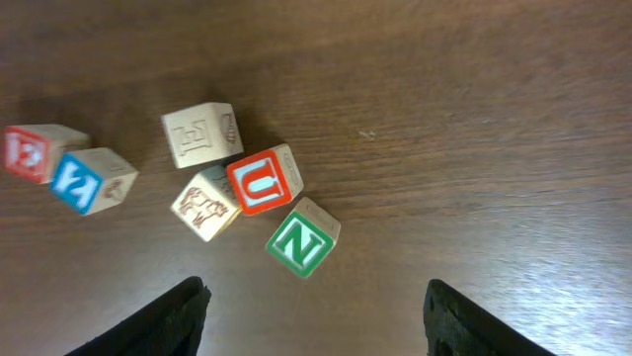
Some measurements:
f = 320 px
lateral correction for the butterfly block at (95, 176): left
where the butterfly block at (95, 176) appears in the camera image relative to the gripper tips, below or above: above
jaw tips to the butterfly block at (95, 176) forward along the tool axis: 4.0 inches
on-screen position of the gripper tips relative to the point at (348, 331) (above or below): above
